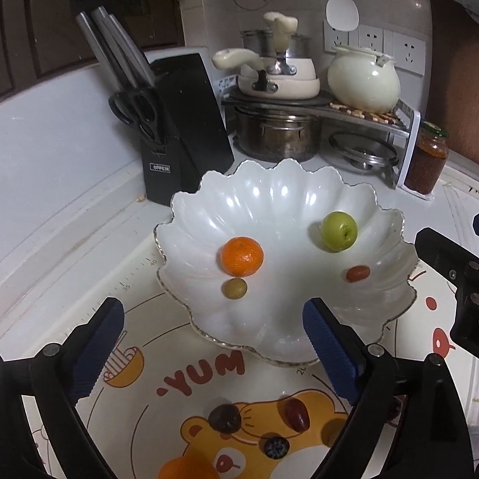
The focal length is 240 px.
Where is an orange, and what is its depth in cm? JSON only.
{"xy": [241, 254], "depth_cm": 25.4}
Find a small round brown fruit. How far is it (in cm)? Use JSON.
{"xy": [234, 288], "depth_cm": 24.2}
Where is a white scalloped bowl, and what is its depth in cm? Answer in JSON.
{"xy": [278, 206], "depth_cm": 34.2}
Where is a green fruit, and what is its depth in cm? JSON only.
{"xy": [337, 228], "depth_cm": 25.8}
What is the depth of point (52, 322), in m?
0.247
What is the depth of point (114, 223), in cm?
38.3
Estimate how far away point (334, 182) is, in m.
0.313
